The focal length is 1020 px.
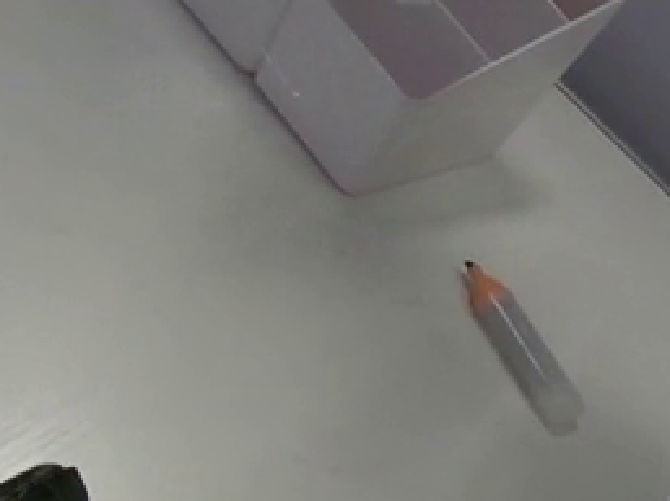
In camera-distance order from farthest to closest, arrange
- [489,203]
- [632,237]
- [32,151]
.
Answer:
1. [632,237]
2. [489,203]
3. [32,151]

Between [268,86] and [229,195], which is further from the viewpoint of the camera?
[268,86]

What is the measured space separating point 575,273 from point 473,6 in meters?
0.163

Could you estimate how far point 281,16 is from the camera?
0.544m

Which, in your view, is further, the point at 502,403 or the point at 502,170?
the point at 502,170

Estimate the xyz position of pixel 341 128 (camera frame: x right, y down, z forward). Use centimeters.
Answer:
(0.4, -6.1, 53.5)

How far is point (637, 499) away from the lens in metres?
0.489

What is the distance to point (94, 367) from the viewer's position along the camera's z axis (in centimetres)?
40.0

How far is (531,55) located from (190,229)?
20.4cm

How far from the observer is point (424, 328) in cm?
50.4

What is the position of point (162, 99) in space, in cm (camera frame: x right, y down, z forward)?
(-8.5, -7.4, 53.0)

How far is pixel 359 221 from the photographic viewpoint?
0.536m

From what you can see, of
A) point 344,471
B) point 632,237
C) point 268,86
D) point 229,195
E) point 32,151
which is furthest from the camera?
point 632,237

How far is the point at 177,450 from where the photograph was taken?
390mm

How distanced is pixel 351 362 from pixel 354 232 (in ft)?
0.290

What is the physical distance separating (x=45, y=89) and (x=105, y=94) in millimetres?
29

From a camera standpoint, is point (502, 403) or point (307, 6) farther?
point (307, 6)

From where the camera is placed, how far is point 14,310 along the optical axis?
1.317ft

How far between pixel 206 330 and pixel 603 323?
0.827 ft

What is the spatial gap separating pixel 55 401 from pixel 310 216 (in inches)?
7.17

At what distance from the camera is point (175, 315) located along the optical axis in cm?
43.6

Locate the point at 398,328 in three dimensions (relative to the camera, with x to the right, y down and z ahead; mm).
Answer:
(31, 38, 495)

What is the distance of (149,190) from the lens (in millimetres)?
482
